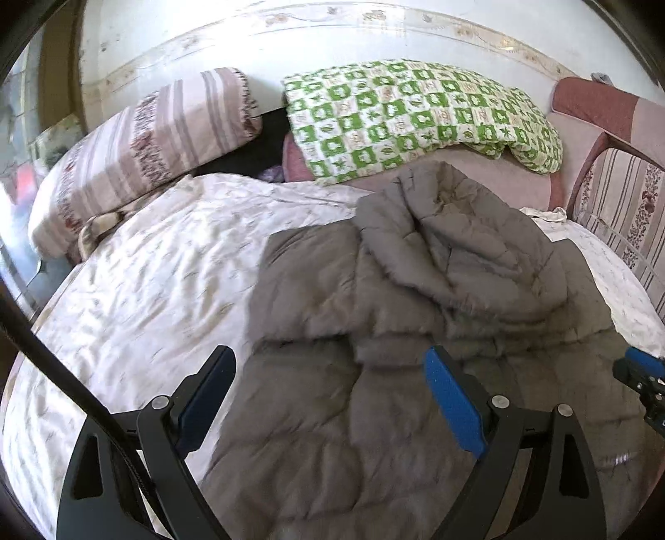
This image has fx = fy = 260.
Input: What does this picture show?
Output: It shows a bed with a rumpled grey-brown quilted cover on a pale sheet, pillows at the head, and black and blue gripper jaws in the foreground.
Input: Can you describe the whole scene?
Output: A bed with a pale, wrinkled sheet has a thick grey-brown quilted item bunched up in the middle. A striped pillow and a green-and-white checked pillow lie toward the head of the bed, with pinkish upholstery behind and to the right. Black gripper parts with blue pads reach in from the bottom and right edges.
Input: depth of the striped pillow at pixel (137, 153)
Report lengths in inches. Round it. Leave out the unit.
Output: 16
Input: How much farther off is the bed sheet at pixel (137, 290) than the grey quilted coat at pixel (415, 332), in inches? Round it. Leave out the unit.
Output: 5
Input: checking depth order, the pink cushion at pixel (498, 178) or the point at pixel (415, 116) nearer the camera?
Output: point at pixel (415, 116)
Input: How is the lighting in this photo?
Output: The scene is brightly lit and easy to see.
